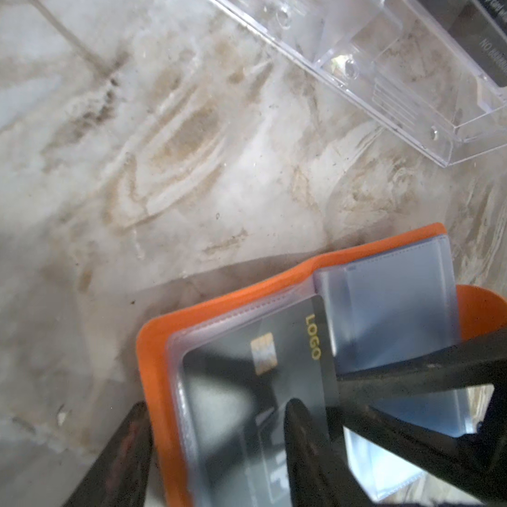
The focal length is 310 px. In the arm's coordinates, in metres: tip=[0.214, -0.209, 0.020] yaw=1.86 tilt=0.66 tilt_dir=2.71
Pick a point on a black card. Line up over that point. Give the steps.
Black card: pixel (267, 364)
Where the gripper would land: (214, 425)
Offset right in the picture ≈ 0.016 m
Offset up in the picture ≈ 0.016 m
Picture right, in the arm's axes = (cos(yaw), sin(yaw)) = (cos(1.86), sin(1.86)) = (-0.285, 0.958)
Picture up, in the arm's axes = (-sin(yaw), cos(yaw)) = (-0.958, -0.285)
Move = offset right × picture right + offset up × picture up = 0.016 × (-0.285, 0.958) + 0.016 × (-0.958, -0.285) = (-0.020, 0.011) m
Goal = tip + move = (0.214, -0.209) + (-0.020, 0.011) = (0.194, -0.198) m
Distance to move = √((-0.020)² + 0.011²) = 0.023 m
Lined up already (within 0.02 m)? 0.023 ≥ 0.02, so no
